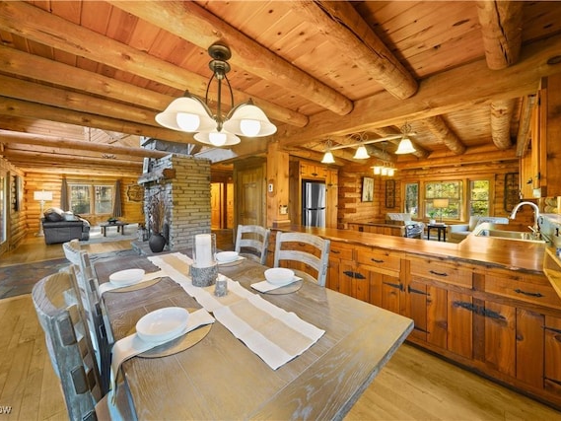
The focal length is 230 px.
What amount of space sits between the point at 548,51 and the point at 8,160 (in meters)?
10.4

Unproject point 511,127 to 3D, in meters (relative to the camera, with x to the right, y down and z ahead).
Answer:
(3.76, -1.36, 3.93)

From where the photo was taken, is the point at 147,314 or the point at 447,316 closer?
the point at 147,314

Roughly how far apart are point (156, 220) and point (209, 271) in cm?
470

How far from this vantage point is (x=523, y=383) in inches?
63.8

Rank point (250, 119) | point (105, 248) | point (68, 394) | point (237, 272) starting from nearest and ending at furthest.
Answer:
point (68, 394) → point (250, 119) → point (237, 272) → point (105, 248)

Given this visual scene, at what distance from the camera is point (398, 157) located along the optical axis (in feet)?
21.1

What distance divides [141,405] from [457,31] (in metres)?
2.55

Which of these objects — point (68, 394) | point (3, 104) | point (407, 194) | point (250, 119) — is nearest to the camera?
point (68, 394)

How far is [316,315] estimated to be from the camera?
3.72 ft

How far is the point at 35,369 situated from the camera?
5.82 ft

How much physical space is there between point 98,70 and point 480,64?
10.8 feet

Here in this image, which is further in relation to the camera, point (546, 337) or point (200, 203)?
point (200, 203)

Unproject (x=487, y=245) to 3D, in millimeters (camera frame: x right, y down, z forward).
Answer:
(1951, 337, 2261)

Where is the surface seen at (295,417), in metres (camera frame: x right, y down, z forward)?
(0.04, 0.56, 0.62)

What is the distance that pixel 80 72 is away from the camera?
1959 millimetres

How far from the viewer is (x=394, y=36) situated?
5.39 ft

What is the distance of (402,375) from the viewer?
1.80m

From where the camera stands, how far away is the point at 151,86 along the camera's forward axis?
2317 millimetres

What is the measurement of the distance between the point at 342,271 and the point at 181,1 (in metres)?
2.56

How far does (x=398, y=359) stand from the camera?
1.96m

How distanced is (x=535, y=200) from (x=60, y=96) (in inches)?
339

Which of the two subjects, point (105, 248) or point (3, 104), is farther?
point (105, 248)
